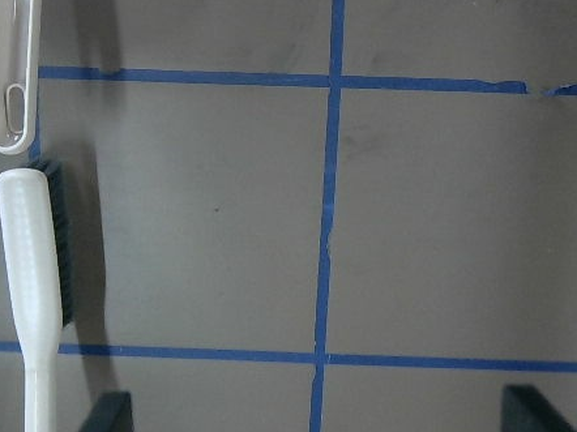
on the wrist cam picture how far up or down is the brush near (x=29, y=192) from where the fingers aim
Up: 2.4cm.

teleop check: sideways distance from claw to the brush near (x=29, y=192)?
Left: 19.3cm.

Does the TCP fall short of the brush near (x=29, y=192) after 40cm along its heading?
No.

